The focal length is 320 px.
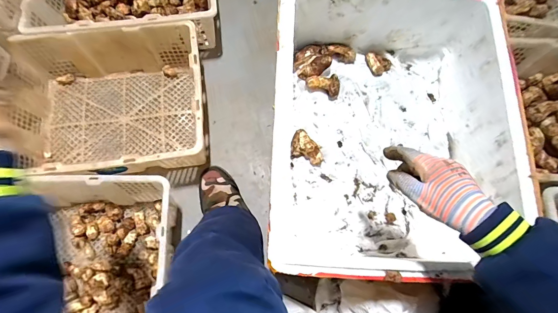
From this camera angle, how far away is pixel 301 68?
76.8cm

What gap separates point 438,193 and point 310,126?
414mm

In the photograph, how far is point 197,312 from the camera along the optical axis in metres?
0.360

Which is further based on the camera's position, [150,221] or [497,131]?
[150,221]

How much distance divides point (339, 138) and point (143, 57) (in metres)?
0.555

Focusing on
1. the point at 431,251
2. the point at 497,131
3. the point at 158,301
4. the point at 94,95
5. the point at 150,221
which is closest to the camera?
the point at 158,301

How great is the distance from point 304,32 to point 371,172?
1.141ft

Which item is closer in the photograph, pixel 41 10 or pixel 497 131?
pixel 497 131

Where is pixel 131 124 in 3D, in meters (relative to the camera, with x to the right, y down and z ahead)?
(-0.393, -0.086, 0.861)

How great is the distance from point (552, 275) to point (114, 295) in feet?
2.580

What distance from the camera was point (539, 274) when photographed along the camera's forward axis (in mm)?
308

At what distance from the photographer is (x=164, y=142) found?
0.847 metres

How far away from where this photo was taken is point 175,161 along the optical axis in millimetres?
804

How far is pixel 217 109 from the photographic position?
87.8cm

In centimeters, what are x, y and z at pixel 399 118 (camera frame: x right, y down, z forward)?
(27.9, -8.8, 74.9)

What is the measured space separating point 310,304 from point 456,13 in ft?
2.353

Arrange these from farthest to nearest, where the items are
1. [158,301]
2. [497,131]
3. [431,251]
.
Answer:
1. [431,251]
2. [497,131]
3. [158,301]

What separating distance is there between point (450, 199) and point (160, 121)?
0.727m

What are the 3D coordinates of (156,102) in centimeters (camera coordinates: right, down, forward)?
(-33.3, -14.7, 87.8)

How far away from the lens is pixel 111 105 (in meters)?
0.872

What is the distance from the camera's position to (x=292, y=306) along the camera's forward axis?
2.420 ft

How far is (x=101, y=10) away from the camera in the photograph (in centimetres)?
89.0
